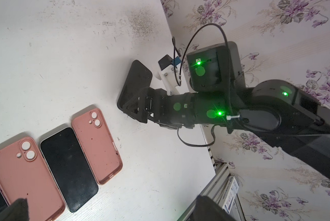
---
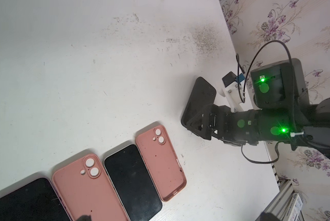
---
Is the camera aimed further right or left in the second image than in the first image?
Left.
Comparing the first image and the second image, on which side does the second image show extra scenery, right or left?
Left.
